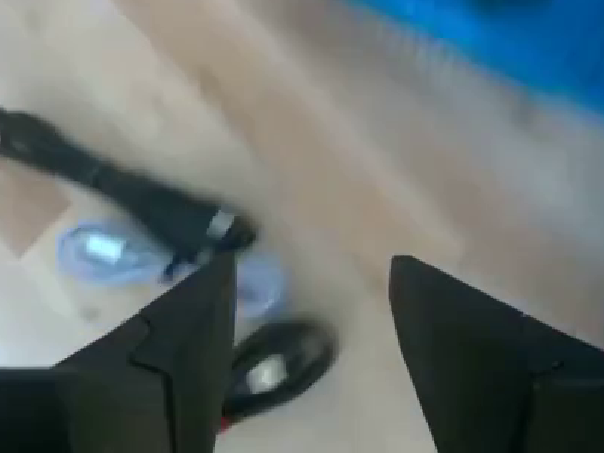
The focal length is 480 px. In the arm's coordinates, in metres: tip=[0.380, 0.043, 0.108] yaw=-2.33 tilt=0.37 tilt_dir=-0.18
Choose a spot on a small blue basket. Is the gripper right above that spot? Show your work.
Small blue basket: pixel (591, 45)
Spot straight below the gripper: (344, 216)
Offset right in the image ≈ 0.102 m
Offset up in the image ≈ 0.075 m
Image right, in the arm's axes = (cos(yaw), sin(yaw)) = (cos(-2.33), sin(-2.33)) = (-0.688, -0.725)
Image up, in the arm's axes = (-sin(yaw), cos(yaw)) = (0.725, -0.688)
Move = offset right * image right + offset up * image up = 0.102 * (-0.688, -0.725) + 0.075 * (0.725, -0.688) = (-0.016, -0.126) m
Goal = tip + move = (0.380, 0.043) + (-0.016, -0.126) = (0.364, -0.083) m
Distance to move = sqrt((-0.016)^2 + (-0.126)^2) = 0.127 m
Lined up (within 0.02 m)? 0.127 >= 0.02, so no
